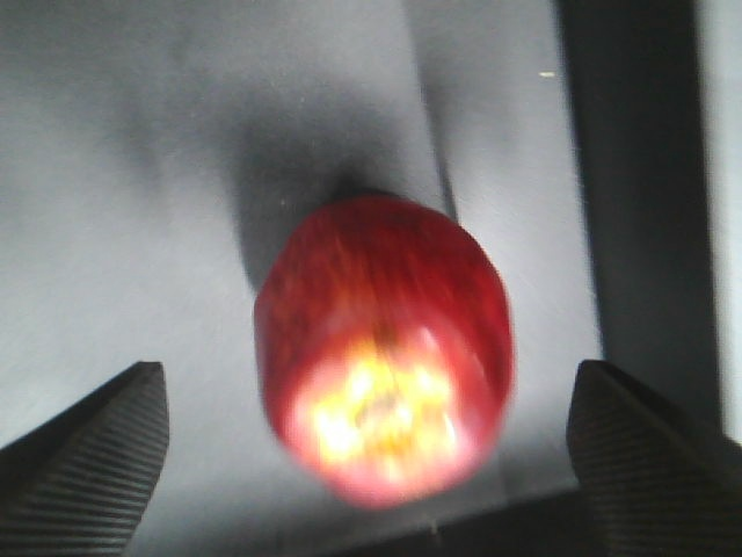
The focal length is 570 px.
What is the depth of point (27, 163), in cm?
18.2
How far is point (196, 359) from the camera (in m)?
0.211
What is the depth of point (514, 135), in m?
0.188
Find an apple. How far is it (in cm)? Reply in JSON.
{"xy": [385, 339], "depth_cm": 13.0}
